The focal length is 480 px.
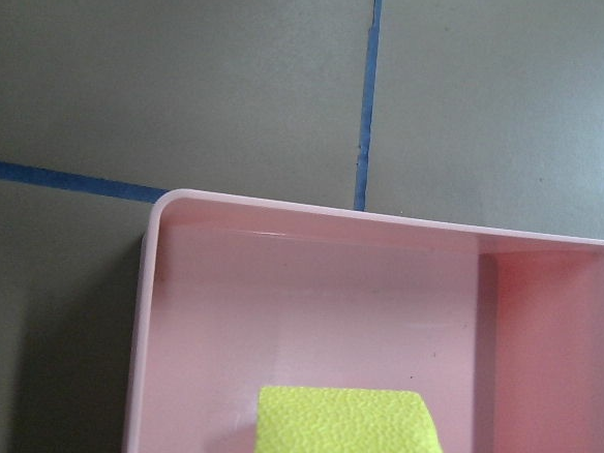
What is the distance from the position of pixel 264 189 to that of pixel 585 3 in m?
0.431

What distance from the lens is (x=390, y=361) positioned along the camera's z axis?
0.379 metres

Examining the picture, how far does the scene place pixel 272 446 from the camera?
0.147 meters

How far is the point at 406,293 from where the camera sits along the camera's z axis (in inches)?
15.32

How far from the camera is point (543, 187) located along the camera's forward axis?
0.468 m

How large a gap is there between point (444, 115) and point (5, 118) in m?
0.328

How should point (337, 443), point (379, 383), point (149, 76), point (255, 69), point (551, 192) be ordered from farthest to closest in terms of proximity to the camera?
point (551, 192) > point (379, 383) > point (255, 69) > point (149, 76) > point (337, 443)

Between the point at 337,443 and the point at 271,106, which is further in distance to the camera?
the point at 271,106

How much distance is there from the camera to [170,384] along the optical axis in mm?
307

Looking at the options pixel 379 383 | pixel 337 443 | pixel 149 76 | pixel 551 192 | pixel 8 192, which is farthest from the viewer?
pixel 551 192

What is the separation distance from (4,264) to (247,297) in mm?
145

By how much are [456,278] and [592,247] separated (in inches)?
4.19

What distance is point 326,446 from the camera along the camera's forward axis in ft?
0.484

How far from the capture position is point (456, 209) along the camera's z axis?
0.418 metres

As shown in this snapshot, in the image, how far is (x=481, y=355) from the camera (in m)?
0.420

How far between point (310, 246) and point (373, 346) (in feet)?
0.311

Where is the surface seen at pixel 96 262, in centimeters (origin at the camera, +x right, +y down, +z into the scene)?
(-12.4, 2.2, 29.4)

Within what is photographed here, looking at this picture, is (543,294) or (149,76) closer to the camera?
(149,76)

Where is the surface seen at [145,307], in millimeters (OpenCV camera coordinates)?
(-72, 37, 223)

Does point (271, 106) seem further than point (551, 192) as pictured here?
No

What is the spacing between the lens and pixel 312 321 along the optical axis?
0.352 metres

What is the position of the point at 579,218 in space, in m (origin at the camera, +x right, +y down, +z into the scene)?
(0.286, -0.008, 0.489)

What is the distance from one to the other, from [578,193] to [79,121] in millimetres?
465
